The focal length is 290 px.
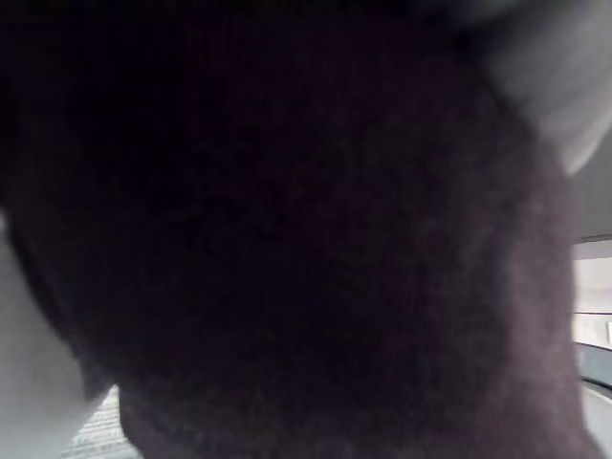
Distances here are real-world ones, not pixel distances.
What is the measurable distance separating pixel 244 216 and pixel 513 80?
0.207ft

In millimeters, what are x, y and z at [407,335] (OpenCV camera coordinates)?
(20, 21, 62)

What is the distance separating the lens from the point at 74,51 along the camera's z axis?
54 mm

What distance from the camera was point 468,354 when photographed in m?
0.06

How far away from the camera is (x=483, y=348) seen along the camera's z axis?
65 millimetres

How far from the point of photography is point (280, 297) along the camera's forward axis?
6.0 centimetres

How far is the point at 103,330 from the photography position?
0.06 m

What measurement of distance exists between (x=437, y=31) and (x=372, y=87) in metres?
0.02

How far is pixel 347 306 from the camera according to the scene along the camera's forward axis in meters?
0.06

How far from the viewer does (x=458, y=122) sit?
2.54 inches

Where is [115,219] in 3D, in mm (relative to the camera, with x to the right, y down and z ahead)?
(-40, -4, 59)

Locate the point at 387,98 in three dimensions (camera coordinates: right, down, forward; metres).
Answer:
(0.016, -0.030, 0.062)

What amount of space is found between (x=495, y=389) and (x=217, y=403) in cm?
5.9

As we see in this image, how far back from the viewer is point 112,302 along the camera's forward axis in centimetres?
5.8

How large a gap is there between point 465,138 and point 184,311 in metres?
0.07

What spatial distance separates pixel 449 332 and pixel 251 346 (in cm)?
4.3

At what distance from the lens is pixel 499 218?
0.07 meters
